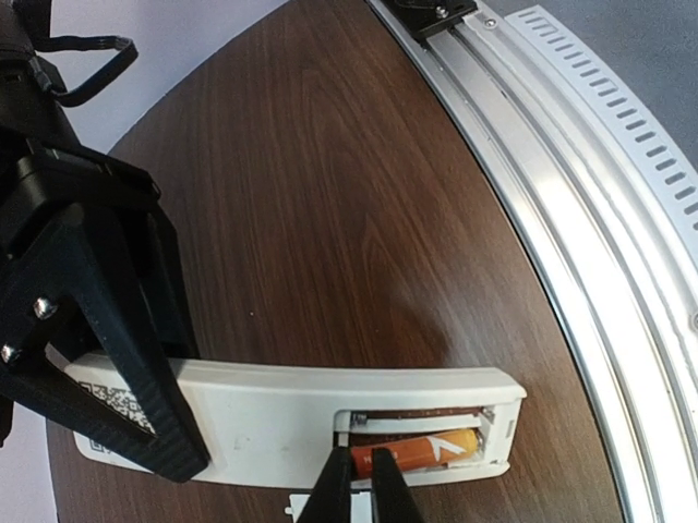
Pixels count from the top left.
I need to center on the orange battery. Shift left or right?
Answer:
Right.
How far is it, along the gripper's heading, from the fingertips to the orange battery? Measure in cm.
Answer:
0.8 centimeters.
